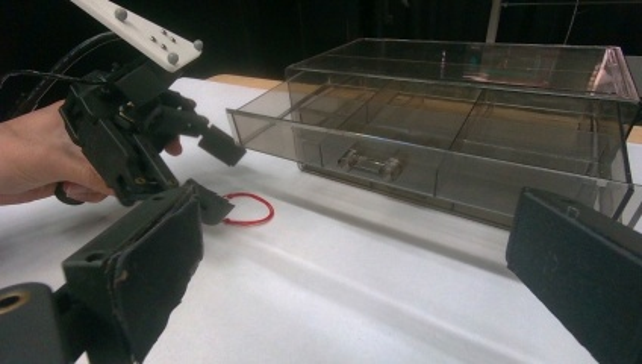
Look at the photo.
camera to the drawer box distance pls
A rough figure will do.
22 centimetres.
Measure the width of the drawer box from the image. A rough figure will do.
23 centimetres.
